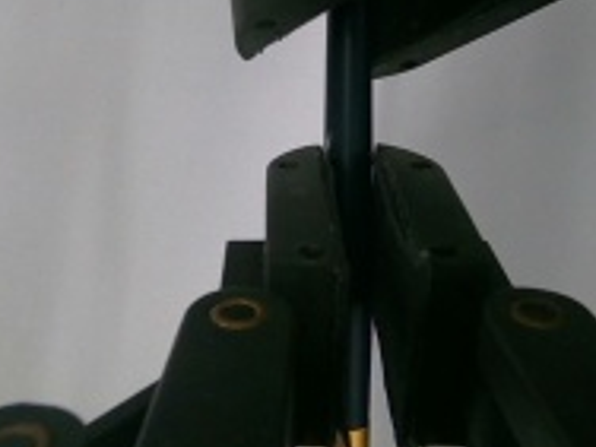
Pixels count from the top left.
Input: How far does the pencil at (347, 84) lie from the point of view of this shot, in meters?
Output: 0.09 meters
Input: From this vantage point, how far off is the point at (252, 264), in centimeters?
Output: 9 centimeters
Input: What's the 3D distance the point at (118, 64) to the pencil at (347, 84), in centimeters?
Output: 14 centimeters
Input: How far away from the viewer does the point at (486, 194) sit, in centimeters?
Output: 21 centimeters
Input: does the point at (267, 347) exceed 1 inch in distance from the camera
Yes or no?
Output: Yes
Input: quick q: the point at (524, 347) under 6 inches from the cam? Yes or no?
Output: Yes
